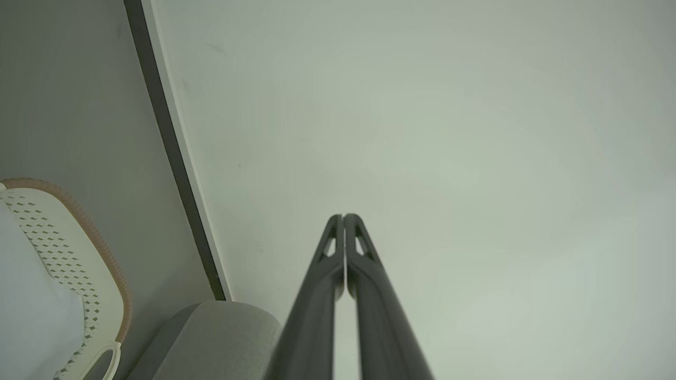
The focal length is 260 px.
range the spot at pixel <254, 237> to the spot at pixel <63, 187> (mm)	473
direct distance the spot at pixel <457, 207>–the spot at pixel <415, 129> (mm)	268
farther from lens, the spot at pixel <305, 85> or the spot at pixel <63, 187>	spot at pixel <305, 85>
